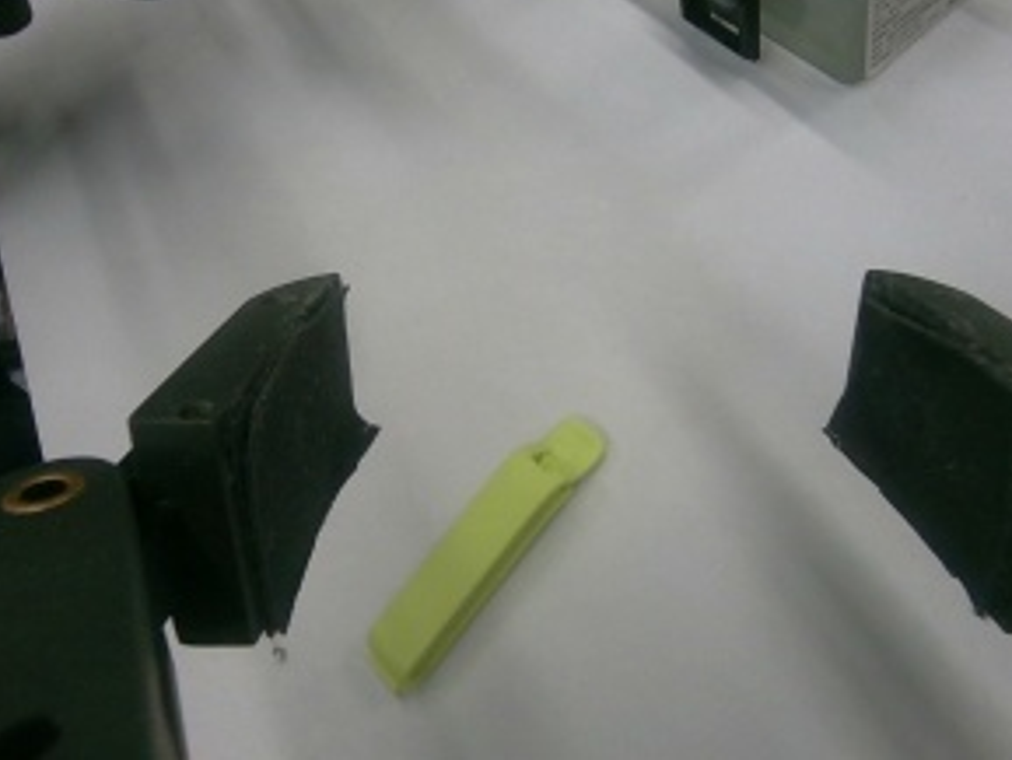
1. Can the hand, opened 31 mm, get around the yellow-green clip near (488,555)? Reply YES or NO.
YES
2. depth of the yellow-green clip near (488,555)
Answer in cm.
It's about 15.6 cm away.
